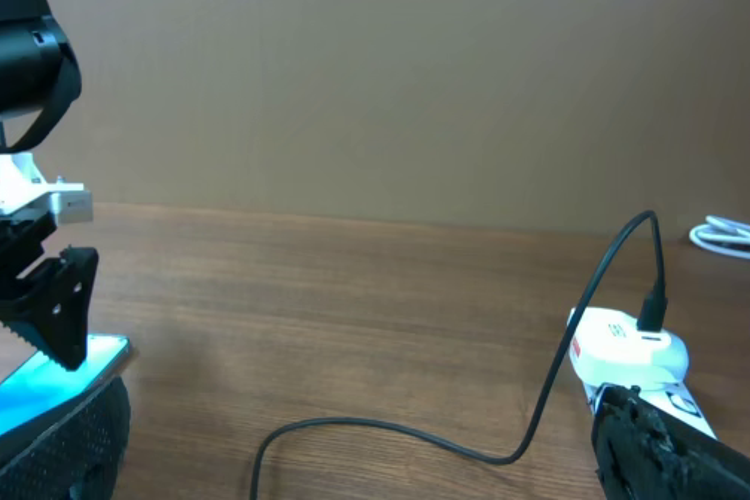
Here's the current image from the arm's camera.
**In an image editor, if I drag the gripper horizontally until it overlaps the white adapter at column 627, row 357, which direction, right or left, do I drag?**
right

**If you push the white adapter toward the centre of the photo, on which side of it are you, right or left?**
right

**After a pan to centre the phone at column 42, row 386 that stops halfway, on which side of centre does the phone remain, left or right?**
left

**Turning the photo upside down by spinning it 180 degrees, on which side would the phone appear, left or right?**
right

